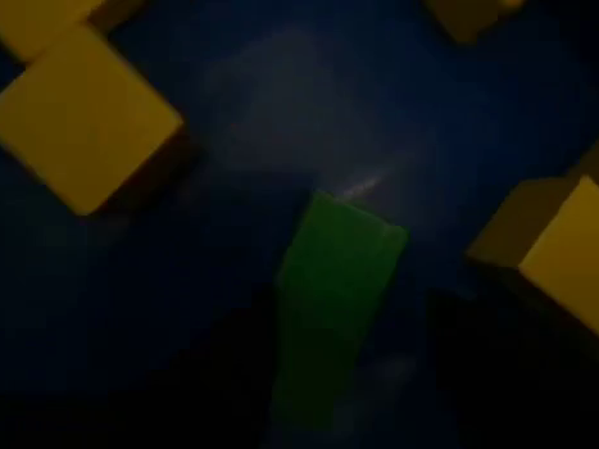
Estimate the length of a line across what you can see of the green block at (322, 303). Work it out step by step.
True size ≈ 5.6 cm
Edges: (278, 415), (360, 210)
Apparent size = √((360 - 278)² + (415 - 210)²) = 221 px
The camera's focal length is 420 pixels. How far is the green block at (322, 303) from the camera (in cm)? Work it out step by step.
Depth = focal length · true size / apparent size = 420 · 5.6 / 221 = 10.6 cm
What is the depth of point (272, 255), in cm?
11.9
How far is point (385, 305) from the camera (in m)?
0.122
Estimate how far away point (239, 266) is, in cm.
11.8
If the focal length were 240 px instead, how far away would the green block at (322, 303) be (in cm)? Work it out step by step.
Depth = focal length · true size / apparent size = 240 · 5.6 / 221 = 6.1 cm
